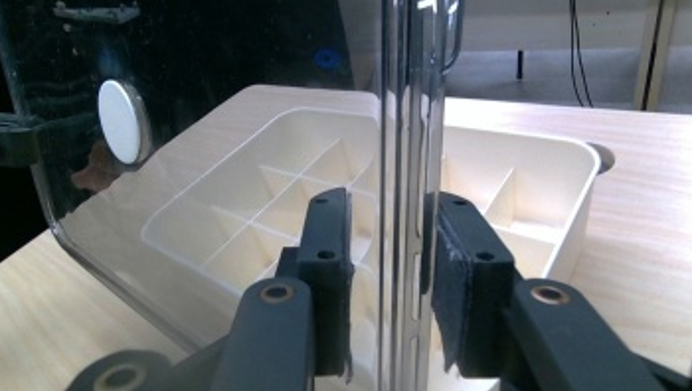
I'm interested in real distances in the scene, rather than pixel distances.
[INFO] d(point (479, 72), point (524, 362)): 79.0 in
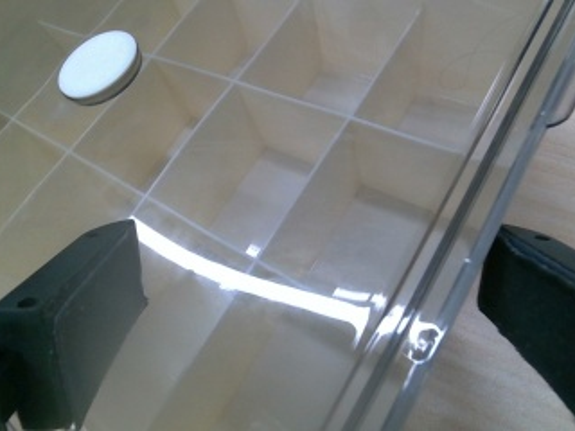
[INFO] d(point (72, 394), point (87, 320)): 0.5 in
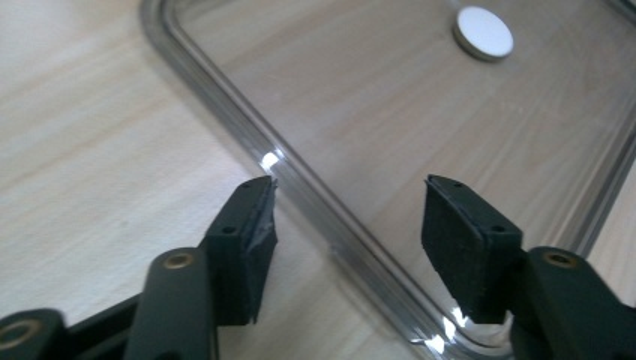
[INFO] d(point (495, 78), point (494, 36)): 1.0 in
